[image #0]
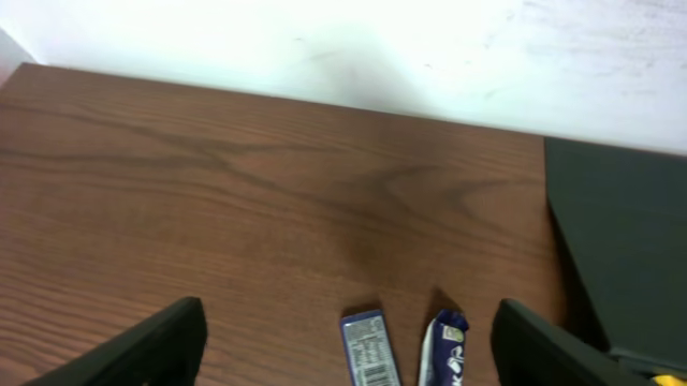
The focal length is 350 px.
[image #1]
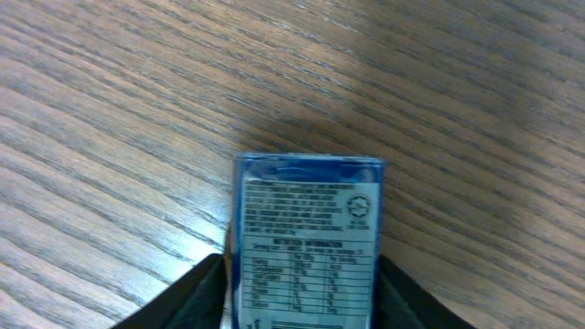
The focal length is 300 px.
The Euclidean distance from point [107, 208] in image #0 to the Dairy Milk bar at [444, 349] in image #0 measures 38 cm.
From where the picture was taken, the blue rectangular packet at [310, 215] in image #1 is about 7 cm away.
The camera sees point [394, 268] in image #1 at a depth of 8 cm.
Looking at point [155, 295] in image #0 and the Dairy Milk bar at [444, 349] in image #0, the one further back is point [155, 295] in image #0.
